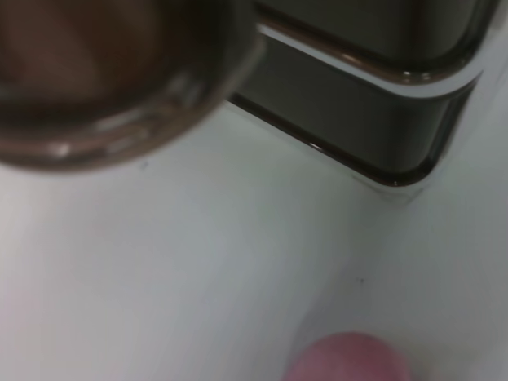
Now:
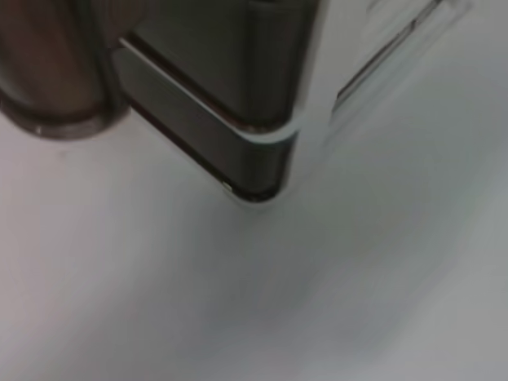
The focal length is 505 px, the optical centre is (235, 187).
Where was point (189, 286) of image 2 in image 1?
[331, 306]
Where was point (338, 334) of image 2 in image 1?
out of view
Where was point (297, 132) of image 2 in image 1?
[480, 74]
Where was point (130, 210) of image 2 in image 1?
[239, 219]
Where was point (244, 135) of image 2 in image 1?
[396, 89]
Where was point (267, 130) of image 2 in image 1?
[438, 75]
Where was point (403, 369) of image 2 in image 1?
out of view
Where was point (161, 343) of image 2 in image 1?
out of view
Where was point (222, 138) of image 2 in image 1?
[354, 104]
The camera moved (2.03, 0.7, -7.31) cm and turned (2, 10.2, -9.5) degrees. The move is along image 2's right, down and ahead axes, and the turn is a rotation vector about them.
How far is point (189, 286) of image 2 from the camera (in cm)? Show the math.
In image 1: (331, 306)
Lens distortion: small
Without the rotation = (331, 306) rotated by (-2, -10.2, 9.5) degrees = (219, 330)
Parallax in y = 330 - 286 = 44 px
Pixels from centre = 330 - 187 = 143 px
Depth = (focal length * move down - pixels from centre * move ahead) / parallax = (505 * 0.7 - 143 * (-7.31)) / 44 = (353.5 - (-1045.33)) / 44 = 1398.83 / 44 = 31.8 cm
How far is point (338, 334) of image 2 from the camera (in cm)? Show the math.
In image 1: out of view, so can't triangulate
Depth by eye ≈ 32.1 cm
